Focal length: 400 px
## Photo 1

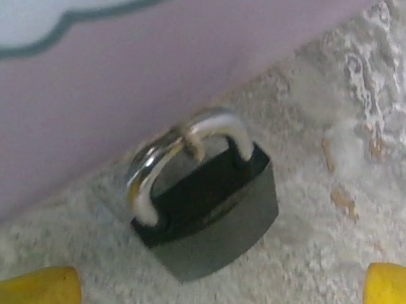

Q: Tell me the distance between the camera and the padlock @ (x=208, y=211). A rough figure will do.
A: 3 inches.
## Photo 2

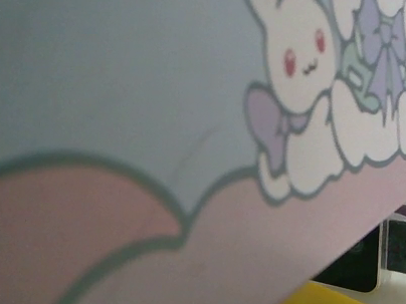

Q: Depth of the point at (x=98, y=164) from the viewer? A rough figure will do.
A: 2 inches.
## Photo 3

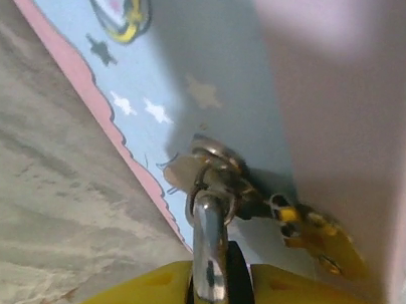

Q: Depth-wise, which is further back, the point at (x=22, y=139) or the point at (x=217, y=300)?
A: The point at (x=22, y=139).
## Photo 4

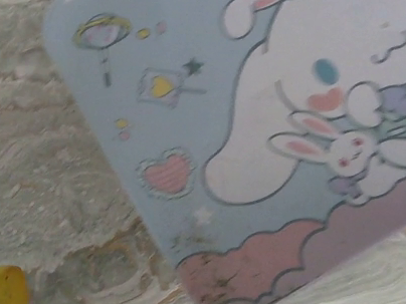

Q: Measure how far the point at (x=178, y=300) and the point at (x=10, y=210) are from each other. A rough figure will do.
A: 5 inches.
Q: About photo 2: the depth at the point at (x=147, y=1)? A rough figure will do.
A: 2 inches.
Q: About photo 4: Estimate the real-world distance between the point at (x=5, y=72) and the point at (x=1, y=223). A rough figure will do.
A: 4 inches.
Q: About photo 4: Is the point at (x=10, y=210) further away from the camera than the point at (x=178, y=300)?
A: Yes.
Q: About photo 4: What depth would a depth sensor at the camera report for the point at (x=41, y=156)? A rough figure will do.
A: 9 inches.
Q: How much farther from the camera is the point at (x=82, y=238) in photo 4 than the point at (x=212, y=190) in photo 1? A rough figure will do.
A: 5 inches.
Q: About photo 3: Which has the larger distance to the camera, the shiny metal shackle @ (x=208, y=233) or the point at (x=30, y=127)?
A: The point at (x=30, y=127).
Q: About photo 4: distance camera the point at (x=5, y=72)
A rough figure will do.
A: 10 inches.
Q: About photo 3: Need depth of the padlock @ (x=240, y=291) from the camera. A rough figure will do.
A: 3 inches.
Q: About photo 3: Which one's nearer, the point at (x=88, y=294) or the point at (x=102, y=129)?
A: The point at (x=102, y=129).
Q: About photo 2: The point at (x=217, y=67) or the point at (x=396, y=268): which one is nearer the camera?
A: The point at (x=217, y=67).
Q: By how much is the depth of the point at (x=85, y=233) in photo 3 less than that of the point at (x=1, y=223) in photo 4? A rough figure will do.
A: 5 inches.
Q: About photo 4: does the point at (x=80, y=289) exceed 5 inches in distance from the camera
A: Yes.
